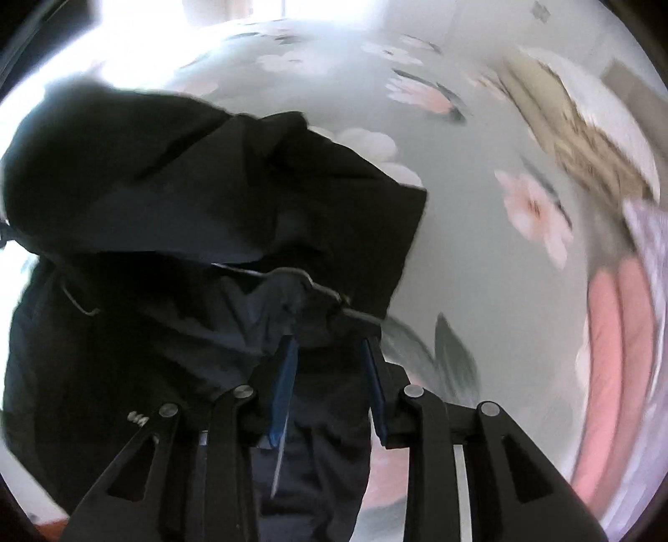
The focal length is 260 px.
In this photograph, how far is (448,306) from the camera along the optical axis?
29.2 centimetres

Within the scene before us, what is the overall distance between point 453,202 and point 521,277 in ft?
0.53

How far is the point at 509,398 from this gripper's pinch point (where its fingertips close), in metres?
0.29

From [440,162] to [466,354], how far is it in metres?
0.32

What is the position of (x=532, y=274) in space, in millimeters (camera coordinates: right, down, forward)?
(325, -5, 323)

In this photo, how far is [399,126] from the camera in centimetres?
41.3

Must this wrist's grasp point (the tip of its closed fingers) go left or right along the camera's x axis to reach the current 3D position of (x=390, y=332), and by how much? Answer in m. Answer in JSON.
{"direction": "right", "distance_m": 0.063}

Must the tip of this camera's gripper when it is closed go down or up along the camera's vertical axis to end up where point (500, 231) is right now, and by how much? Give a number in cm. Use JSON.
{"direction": "up", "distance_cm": 11.2}

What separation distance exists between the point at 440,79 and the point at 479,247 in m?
0.64

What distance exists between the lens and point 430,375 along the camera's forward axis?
0.26 m

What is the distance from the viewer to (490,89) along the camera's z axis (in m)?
0.63

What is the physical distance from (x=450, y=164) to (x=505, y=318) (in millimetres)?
276

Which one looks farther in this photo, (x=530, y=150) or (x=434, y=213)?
(x=530, y=150)

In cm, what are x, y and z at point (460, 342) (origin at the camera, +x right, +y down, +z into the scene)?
(15.5, 7.9, 27.6)

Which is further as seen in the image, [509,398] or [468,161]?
[468,161]

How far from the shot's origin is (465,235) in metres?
0.33

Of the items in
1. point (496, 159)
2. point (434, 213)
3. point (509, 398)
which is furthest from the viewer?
point (496, 159)

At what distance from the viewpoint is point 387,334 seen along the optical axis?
27.2 centimetres

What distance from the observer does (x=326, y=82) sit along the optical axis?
46.2 centimetres

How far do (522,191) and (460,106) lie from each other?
30.3cm

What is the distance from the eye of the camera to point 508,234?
34.5cm

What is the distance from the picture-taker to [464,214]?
1.139 ft

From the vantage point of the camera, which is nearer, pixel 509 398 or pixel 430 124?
pixel 509 398

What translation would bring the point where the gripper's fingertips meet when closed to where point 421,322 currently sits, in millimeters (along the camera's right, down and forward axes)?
(103, 16, 153)

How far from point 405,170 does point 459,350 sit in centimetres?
27.4

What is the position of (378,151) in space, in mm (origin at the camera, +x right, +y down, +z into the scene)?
(74, -206, 375)

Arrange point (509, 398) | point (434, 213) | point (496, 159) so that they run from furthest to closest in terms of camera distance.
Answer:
point (496, 159) → point (434, 213) → point (509, 398)
